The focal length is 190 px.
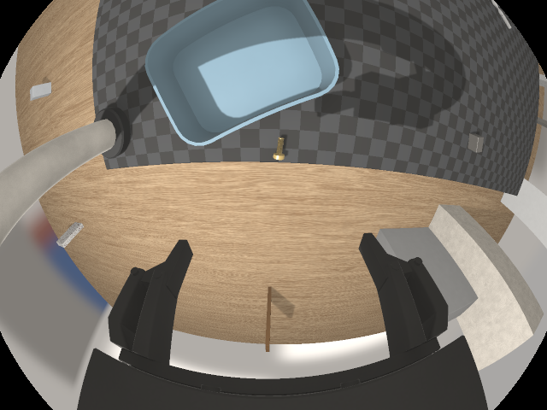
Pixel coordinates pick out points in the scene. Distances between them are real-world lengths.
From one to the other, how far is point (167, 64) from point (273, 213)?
1272 millimetres

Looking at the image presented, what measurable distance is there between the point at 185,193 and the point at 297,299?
1.74 metres

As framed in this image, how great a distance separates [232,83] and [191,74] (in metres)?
0.06

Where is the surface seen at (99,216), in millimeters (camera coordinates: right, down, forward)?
(-2006, 133, 1500)

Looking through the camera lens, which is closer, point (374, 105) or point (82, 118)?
point (374, 105)

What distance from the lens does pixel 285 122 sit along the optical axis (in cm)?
23.0

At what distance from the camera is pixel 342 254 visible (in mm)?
1642

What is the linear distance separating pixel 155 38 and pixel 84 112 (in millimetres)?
1788

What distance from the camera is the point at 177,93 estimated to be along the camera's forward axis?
18.7cm

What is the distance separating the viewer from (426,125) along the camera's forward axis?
21.2 centimetres

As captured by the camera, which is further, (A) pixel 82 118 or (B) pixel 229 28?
(A) pixel 82 118

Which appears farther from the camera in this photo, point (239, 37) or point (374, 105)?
point (374, 105)

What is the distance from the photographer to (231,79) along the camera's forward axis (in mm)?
197

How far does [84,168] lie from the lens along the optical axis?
1.19m

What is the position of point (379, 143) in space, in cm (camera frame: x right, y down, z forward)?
(15.8, -9.2, 23.7)

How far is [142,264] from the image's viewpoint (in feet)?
6.14

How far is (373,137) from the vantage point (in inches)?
9.17
